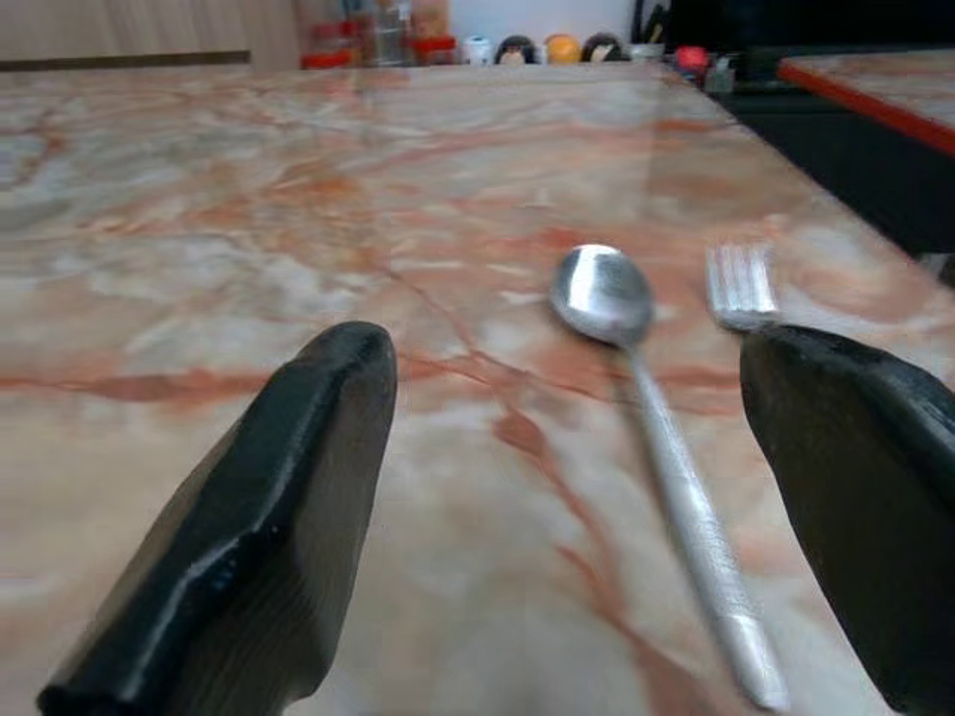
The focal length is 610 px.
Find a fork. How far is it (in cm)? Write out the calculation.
Position in the image: (739, 284)
Edge pixels: (708, 292), (772, 282)
Size in pixels = √((772 - 708)² + (292 - 282)²) = 65 px
True size ≈ 2.7 cm
Depth = focal length · true size / size in pixels = 610 · 2.7 / 65 = 25.3 cm
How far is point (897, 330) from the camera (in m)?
0.217
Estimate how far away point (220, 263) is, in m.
0.287
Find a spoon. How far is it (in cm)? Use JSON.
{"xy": [658, 431], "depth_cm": 17.3}
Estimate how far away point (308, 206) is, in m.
0.350
